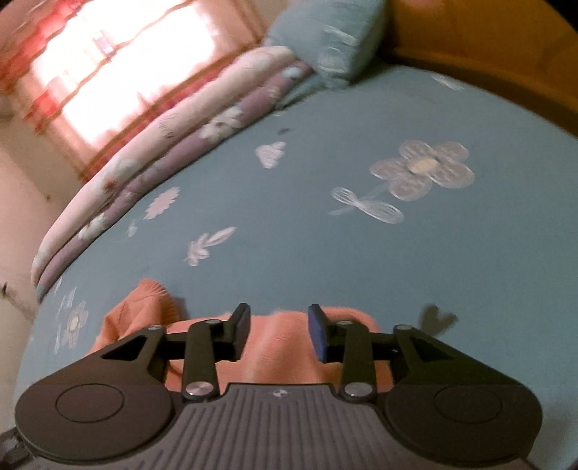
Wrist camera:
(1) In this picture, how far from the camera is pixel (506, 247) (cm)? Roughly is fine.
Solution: approximately 22 cm
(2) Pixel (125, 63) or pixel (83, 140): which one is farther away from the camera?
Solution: pixel (83, 140)
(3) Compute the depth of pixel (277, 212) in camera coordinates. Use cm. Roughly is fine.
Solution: approximately 45 cm
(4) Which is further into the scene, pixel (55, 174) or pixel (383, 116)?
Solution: pixel (55, 174)
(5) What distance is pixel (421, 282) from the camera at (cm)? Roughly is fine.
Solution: approximately 25 cm
